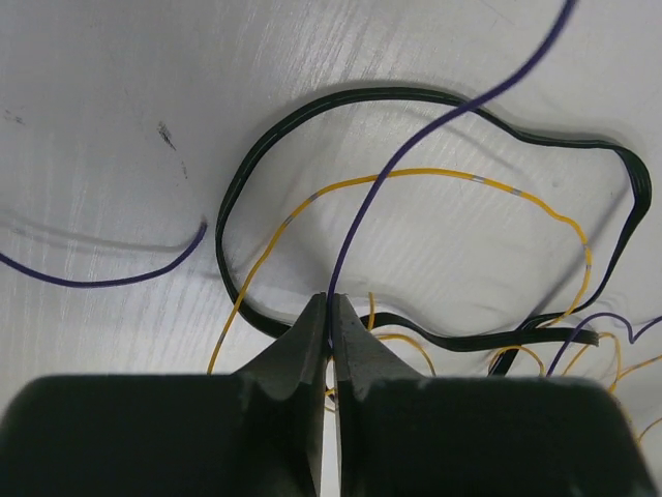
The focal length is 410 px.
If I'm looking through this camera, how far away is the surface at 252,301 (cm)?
Approx. 15.1 cm.
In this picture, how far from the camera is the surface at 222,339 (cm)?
Approx. 15.6 cm.
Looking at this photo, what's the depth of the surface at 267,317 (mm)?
Approx. 157 mm.
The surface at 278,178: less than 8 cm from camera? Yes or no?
No.
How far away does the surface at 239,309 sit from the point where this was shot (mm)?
Approx. 148 mm.
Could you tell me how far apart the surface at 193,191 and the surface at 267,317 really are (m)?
Approx. 0.059 m.
